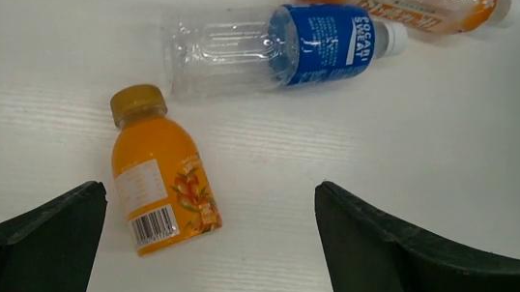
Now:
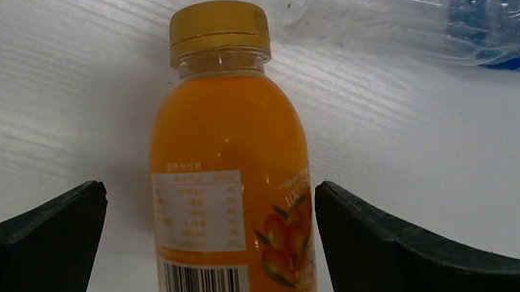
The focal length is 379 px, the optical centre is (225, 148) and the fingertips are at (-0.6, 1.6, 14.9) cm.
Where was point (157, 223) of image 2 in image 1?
[123, 203]
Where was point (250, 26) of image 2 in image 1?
[152, 94]
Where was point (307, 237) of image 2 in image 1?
[204, 188]
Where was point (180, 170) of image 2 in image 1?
[128, 168]
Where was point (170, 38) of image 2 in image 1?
[112, 111]
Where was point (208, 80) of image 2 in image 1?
[135, 124]
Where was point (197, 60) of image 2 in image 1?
[127, 116]
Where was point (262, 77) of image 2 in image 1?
[163, 117]
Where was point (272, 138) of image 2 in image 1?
[170, 142]
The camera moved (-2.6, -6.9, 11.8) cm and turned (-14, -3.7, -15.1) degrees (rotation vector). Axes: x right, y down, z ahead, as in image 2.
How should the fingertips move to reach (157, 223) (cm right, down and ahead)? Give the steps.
Match in image 1: (123, 203)
Lens distortion: small
With the camera's turn undone = (123, 203) rotated by (14, 3.7, 15.1) degrees = (150, 86)
Parallax in y = 86 − 223 = -137 px
Pixels from centre = 86 − 148 = -62 px
Depth = (focal length × move down − pixels from centre × move ahead) / parallax = (379 × (-6.9) − (-62) × 11.8) / (-137) = (-2615.1 − (-731.6)) / (-137) = -1883.5 / (-137) = 13.7 cm
Right of the camera = (x − centre x) × depth / focal length = (157 − 225) × 13.7 / 379 = -2.5 cm
Down from the camera = (y − centre y) × depth / focal length = (223 − 148) × 13.7 / 379 = 2.7 cm
Offset = (right, down, depth) − fingertips = (-2.5, 2.7, 13.7) − (-0.6, 1.6, 14.9) = (-1.9, 1.1, -1.2) cm
If I closed now, would that point be between the fingertips? yes
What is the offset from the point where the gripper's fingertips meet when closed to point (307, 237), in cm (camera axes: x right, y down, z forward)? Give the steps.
Match in image 1: (204, 188)
Lens distortion: small
With the camera's turn undone = (204, 188) rotated by (14, 3.7, 15.1) degrees = (231, 92)
Parallax in y = 92 − 237 = -145 px
Pixels from centre = 92 − 148 = -56 px
Depth = (focal length × move down − pixels from centre × move ahead) / parallax = (379 × (-6.9) − (-56) × 11.8) / (-145) = (-2615.1 − (-660.8)) / (-145) = -1954.3 / (-145) = 13.5 cm
Right of the camera = (x − centre x) × depth / focal length = (307 − 225) × 13.5 / 379 = 2.9 cm
Down from the camera = (y − centre y) × depth / focal length = (237 − 148) × 13.5 / 379 = 3.2 cm
Offset = (right, down, depth) − fingertips = (2.9, 3.2, 13.5) − (-0.6, 1.6, 14.9) = (3.5, 1.6, -1.4) cm
If I closed now, would that point be between the fingertips? maybe
